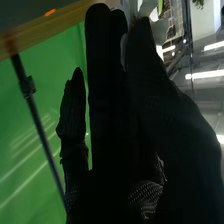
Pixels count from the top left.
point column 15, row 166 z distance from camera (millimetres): 1044
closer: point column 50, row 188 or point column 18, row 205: point column 18, row 205
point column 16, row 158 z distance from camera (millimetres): 1050
